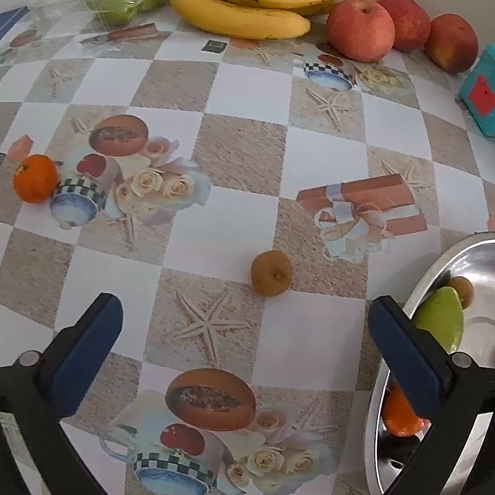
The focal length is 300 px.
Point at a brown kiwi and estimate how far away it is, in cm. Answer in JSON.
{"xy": [272, 272], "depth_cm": 16.2}
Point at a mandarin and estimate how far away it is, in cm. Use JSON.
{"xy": [34, 178], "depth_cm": 17.4}
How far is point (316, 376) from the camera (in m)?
0.157
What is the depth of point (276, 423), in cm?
14.4
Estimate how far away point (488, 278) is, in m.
0.178
